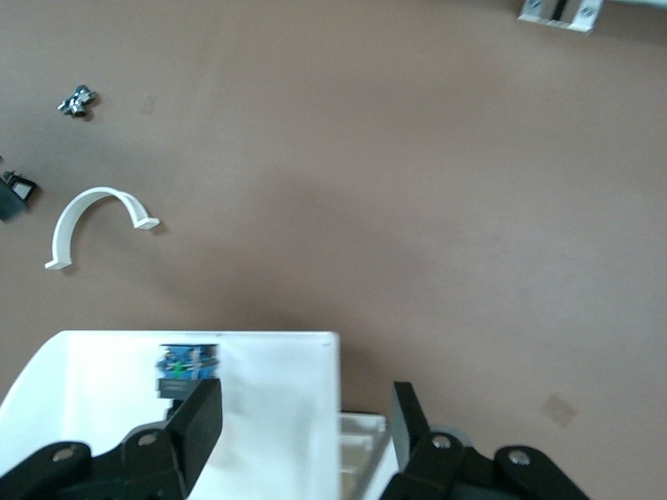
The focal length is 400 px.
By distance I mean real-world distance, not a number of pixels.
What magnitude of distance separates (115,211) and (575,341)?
659 mm

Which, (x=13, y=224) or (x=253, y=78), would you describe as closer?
(x=253, y=78)

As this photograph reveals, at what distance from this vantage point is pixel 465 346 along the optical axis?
46.9cm

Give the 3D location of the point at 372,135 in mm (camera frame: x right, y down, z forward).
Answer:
(47, -151, 526)

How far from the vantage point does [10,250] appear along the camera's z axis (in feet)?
2.231

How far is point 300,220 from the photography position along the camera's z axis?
1.777ft

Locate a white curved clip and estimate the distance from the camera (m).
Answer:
(65, 232), 0.641 m

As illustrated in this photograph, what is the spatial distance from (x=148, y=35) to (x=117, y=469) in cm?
72.2

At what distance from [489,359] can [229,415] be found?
29.7cm

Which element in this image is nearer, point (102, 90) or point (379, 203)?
point (379, 203)

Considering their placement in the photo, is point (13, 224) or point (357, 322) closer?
point (357, 322)

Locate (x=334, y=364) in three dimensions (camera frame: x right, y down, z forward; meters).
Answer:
(-0.002, 0.083, 0.297)

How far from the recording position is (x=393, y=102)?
0.523 m

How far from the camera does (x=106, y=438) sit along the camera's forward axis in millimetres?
340

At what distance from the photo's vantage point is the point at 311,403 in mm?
299

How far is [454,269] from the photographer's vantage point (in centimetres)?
48.1

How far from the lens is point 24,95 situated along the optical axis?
0.709 metres

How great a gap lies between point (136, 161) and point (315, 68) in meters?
0.314
